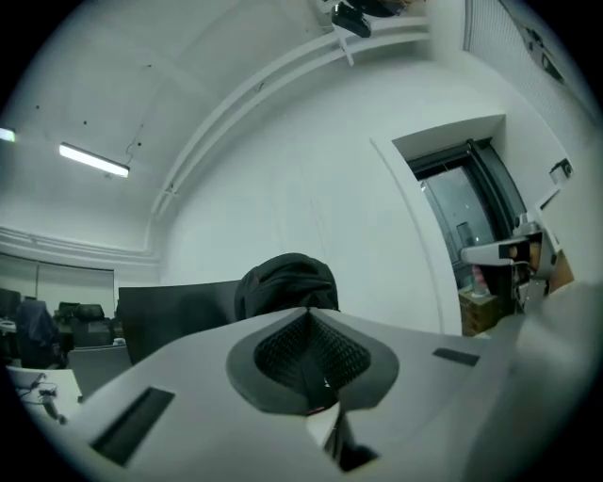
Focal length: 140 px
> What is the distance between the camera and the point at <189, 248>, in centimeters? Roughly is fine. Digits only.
164
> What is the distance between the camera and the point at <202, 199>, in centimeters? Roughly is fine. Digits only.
166
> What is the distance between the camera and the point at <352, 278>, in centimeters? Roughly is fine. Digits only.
70
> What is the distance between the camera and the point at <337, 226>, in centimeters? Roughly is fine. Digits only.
78
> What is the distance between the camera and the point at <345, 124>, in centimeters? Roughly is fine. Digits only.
85
